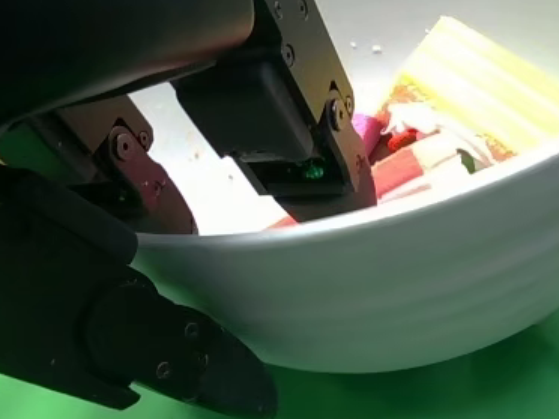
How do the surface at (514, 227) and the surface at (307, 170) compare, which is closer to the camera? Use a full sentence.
Comparing the surface at (514, 227) and the surface at (307, 170), the smaller distance from the camera belongs to the surface at (514, 227).

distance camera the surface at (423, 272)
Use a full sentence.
Measured from the camera, the surface at (423, 272) is 110 millimetres away.

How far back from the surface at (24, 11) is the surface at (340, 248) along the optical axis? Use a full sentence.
Relative to the surface at (24, 11), the surface at (340, 248) is further back by 44 millimetres.

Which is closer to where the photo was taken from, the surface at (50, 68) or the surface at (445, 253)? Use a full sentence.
In the comparison between the surface at (50, 68) and the surface at (445, 253), the closer to the camera is the surface at (50, 68).

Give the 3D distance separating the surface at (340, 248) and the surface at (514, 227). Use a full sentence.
As the crow flies, the surface at (340, 248) to the surface at (514, 227) is 32 millimetres.

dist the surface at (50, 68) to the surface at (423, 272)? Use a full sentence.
Between the surface at (50, 68) and the surface at (423, 272), the distance is 74 millimetres.

